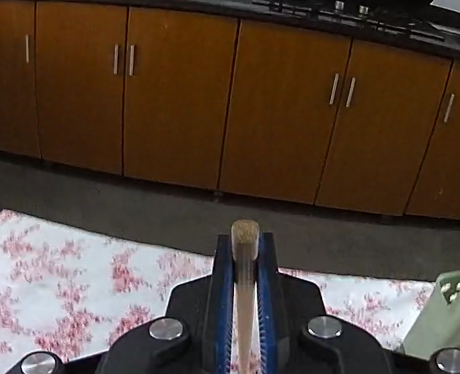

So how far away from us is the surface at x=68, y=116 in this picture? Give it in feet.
About 4.9 ft.
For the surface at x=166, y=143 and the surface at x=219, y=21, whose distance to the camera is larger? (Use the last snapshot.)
The surface at x=166, y=143 is further away.
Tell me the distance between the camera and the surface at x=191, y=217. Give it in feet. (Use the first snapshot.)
Roughly 5.1 ft.
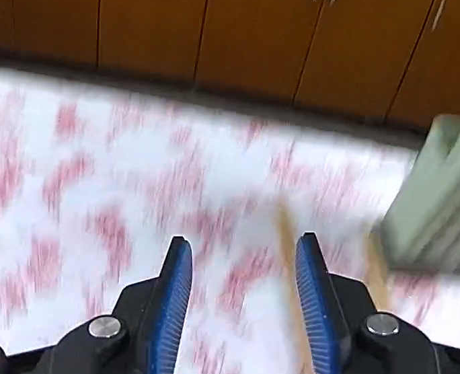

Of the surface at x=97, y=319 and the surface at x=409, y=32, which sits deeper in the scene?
The surface at x=409, y=32 is further away.
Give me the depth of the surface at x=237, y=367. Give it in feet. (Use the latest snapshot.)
Its depth is about 0.7 ft.
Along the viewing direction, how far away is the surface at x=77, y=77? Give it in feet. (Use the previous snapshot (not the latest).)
It's 4.6 ft away.
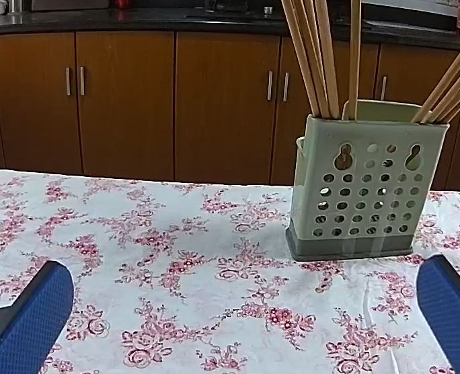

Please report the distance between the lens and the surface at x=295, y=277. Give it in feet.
Depth: 1.2 ft.
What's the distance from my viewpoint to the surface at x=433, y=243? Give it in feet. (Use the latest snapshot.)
About 1.4 ft.
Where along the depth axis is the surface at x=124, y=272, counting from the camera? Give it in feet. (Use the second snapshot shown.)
Depth: 0.9 ft.
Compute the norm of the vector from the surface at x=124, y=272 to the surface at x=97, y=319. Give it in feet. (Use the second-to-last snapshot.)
I'd say 0.6 ft.
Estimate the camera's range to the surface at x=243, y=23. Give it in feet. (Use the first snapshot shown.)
About 4.1 ft.
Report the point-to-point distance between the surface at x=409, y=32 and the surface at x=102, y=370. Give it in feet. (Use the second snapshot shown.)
roughly 4.9 ft
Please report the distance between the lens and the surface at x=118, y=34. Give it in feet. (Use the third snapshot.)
Depth: 4.5 ft.
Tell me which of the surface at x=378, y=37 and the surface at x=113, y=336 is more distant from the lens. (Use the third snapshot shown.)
The surface at x=378, y=37 lies farther out.
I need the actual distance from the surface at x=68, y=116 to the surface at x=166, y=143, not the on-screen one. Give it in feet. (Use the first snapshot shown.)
roughly 1.3 ft
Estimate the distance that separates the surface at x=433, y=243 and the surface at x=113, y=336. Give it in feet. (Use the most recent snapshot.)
Somewhere around 1.1 ft.
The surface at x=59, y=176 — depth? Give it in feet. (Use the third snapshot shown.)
1.7 ft, roughly.
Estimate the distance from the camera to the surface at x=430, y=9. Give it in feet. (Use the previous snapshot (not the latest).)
Looks like 4.0 ft.
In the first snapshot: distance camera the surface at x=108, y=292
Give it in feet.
That's 1.3 ft.
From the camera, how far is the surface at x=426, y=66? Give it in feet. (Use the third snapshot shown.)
The surface at x=426, y=66 sits about 4.7 ft away.
